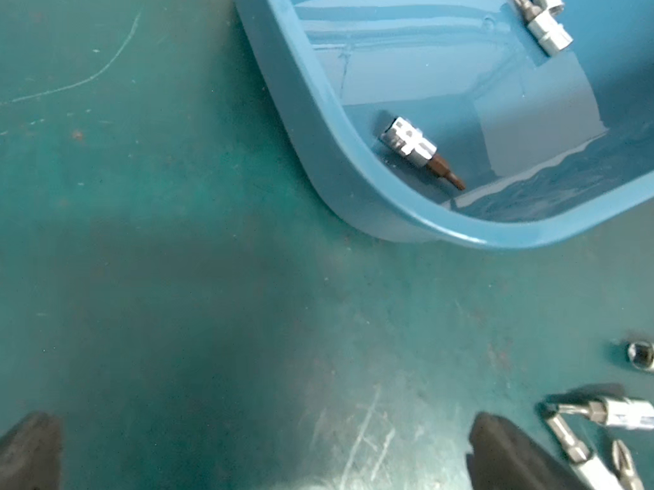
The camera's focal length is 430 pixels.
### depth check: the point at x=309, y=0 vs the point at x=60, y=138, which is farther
For the point at x=309, y=0 versus the point at x=60, y=138, the deeper object is the point at x=309, y=0.

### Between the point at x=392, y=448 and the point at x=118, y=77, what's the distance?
The 3D distance between the point at x=392, y=448 and the point at x=118, y=77 comes to 16cm.

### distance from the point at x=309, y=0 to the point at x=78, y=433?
The point at x=309, y=0 and the point at x=78, y=433 are 18cm apart.

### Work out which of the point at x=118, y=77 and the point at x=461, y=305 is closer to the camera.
When the point at x=118, y=77 and the point at x=461, y=305 are compared by distance to the camera, the closer is the point at x=118, y=77.

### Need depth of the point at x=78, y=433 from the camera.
The point at x=78, y=433 sits 13cm from the camera.

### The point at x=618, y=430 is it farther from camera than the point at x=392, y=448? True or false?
True.

